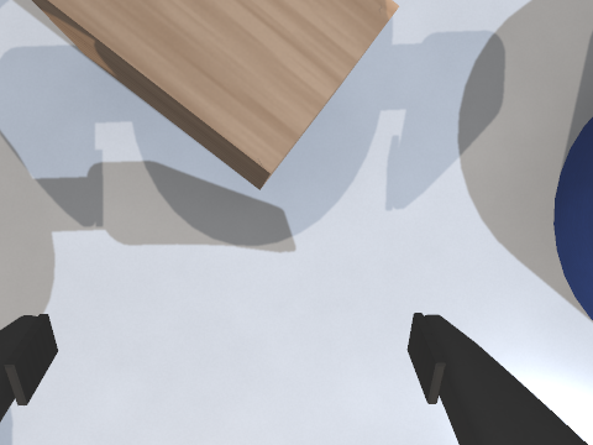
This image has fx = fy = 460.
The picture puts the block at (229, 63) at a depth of 10.0 cm.
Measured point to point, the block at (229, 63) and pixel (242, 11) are 1.2 cm apart.
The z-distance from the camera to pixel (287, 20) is 10.2 cm.
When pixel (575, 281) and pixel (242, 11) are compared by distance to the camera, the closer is pixel (242, 11).
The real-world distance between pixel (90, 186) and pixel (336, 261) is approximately 9.1 cm.
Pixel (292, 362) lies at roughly 16.8 cm from the camera.
